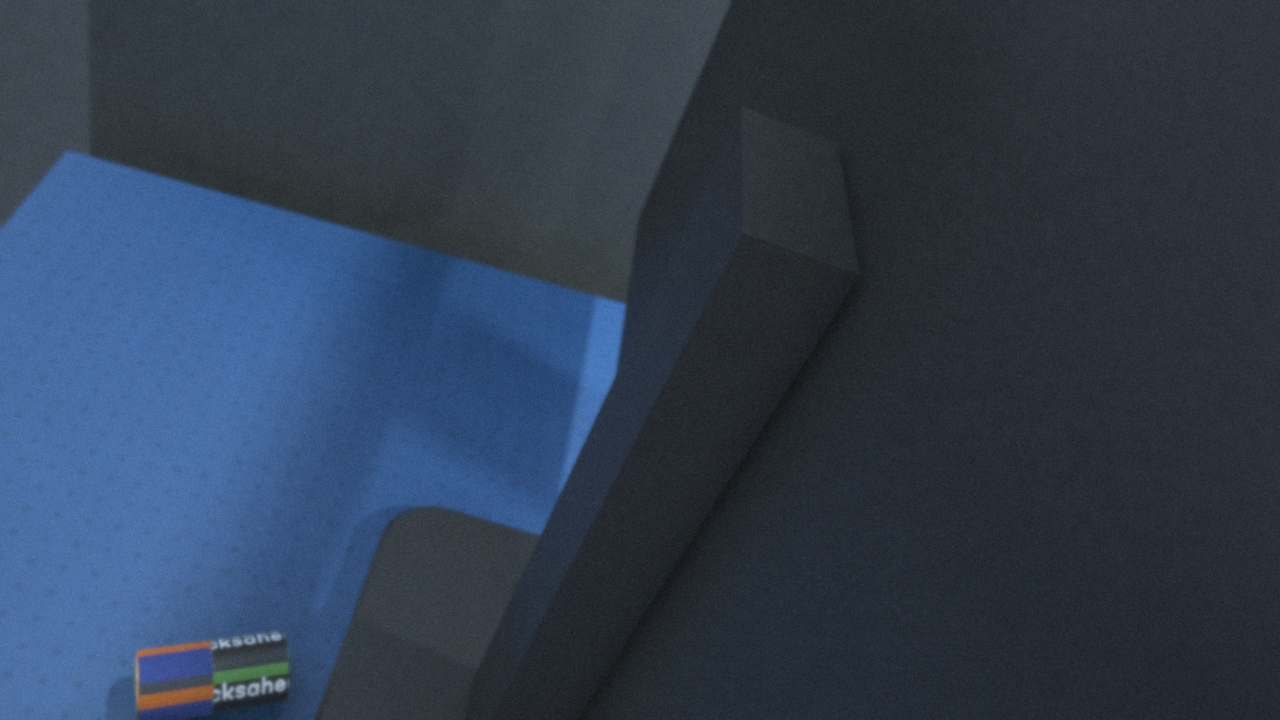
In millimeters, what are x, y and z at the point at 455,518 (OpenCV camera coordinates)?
(-86, 74, 451)

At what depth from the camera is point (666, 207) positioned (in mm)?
480

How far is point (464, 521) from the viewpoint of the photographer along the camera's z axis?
17.77 inches

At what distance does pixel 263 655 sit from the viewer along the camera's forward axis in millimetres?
357

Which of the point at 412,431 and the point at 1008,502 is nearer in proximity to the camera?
the point at 1008,502

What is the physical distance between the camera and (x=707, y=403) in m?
0.215

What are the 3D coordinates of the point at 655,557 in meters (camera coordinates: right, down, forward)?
(0.004, 0.051, 0.251)

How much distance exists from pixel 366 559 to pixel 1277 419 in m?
0.397

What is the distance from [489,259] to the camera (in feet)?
2.232

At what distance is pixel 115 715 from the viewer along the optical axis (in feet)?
1.146

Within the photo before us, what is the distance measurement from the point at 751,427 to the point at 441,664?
0.767ft

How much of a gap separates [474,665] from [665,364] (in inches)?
9.20

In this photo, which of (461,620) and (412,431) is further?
(412,431)

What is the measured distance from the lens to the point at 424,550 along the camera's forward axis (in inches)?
17.03

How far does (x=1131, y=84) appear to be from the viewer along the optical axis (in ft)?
0.405

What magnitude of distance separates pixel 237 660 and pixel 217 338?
0.644 feet

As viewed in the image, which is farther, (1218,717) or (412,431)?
(412,431)

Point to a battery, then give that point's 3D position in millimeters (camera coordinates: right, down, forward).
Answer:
(211, 677), at (-153, 113, 346)
